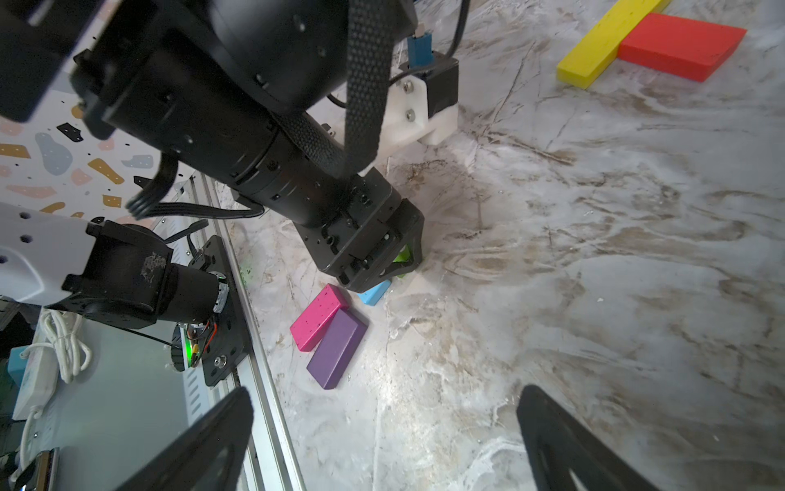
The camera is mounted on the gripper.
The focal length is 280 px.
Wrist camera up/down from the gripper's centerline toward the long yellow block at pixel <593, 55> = up
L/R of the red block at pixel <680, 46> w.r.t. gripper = right
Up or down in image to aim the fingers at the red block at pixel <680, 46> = up
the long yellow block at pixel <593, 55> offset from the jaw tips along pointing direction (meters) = 0.20
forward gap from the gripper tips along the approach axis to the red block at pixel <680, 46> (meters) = 0.17
